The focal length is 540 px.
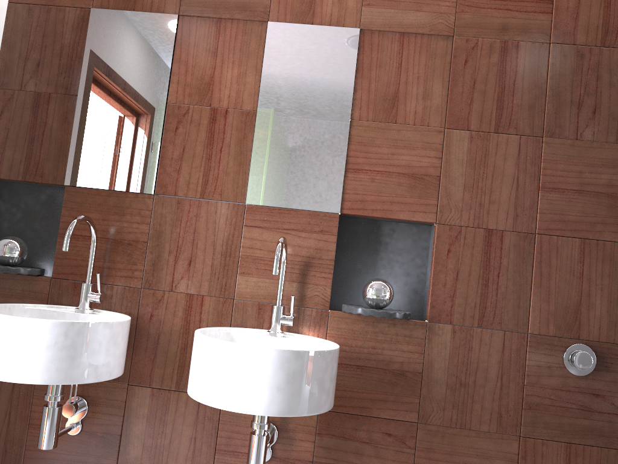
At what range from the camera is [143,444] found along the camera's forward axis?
174cm

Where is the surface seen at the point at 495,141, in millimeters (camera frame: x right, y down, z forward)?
(612, -298, 1755)

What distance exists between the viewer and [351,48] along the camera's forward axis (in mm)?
1811

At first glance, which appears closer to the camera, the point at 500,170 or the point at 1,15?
the point at 500,170

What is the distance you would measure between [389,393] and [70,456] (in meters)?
1.06

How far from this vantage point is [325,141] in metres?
1.79

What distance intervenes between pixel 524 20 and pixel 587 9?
0.21 meters

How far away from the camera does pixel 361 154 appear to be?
1.78 meters

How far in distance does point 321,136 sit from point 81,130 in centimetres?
83

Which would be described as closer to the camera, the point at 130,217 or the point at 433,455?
the point at 433,455

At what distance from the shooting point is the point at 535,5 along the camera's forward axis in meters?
1.79

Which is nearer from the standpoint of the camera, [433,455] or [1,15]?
[433,455]

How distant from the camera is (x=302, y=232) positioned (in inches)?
69.7

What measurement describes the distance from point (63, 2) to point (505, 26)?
1537 mm

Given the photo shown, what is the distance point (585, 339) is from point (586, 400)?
0.18 meters

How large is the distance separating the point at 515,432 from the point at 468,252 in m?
0.58

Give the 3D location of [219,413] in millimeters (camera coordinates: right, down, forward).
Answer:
(-289, 589, 1737)

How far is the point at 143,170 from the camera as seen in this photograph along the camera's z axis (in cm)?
182

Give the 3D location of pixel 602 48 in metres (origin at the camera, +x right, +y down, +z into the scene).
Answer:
(0.96, -0.60, 1.75)

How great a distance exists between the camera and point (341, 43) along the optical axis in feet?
5.96

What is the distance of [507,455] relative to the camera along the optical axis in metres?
1.66
